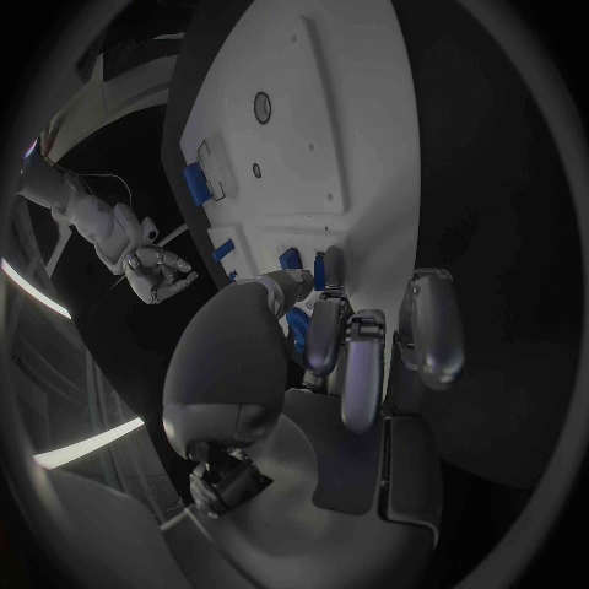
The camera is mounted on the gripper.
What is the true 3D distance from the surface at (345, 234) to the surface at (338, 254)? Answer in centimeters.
1.4cm

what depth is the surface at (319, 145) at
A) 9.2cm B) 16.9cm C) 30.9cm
A

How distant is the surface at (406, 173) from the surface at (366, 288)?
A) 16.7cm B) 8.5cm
B

